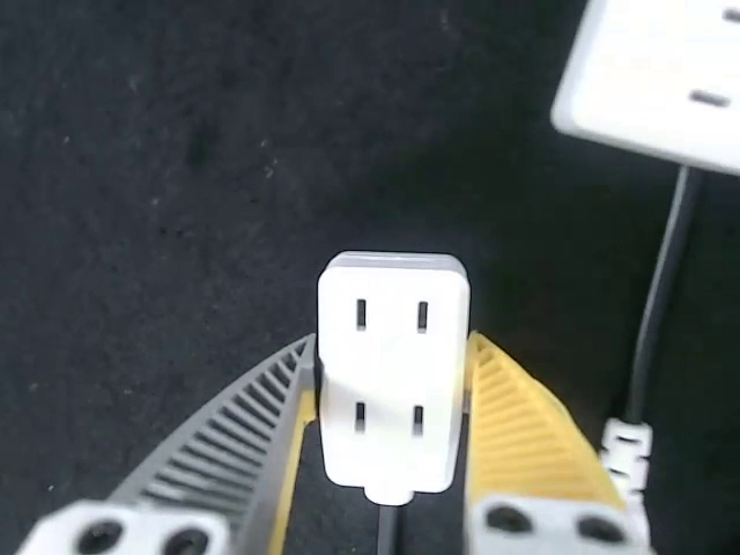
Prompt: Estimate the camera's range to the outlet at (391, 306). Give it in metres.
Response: The depth is 0.101 m.

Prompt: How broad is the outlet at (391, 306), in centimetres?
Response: My estimate is 2.8 cm.

